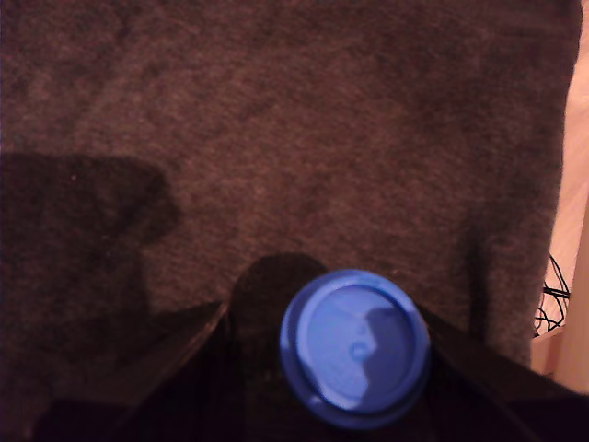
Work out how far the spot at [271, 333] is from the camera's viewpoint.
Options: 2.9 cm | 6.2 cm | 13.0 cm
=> 13.0 cm
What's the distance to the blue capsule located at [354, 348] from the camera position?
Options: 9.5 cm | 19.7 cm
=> 9.5 cm
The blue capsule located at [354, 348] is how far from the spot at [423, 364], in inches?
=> 0.6 in
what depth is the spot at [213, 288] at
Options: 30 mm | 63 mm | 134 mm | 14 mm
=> 134 mm
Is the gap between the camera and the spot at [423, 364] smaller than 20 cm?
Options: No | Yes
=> Yes
